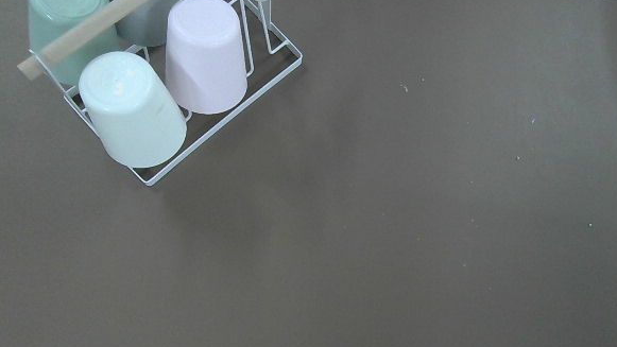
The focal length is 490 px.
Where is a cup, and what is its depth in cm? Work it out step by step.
Location: (138, 119)
Endpoints: (103, 55), (160, 163)
Size in pixels = √((160 − 103)² + (163 − 55)²) = 122 px
Actual size ≈ 10.3 cm
Depth = focal length × actual size / size in pixels = 490 × 10.3 / 122 = 41.4 cm
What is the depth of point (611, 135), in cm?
62.8
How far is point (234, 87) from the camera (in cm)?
45.8
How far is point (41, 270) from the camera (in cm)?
49.4
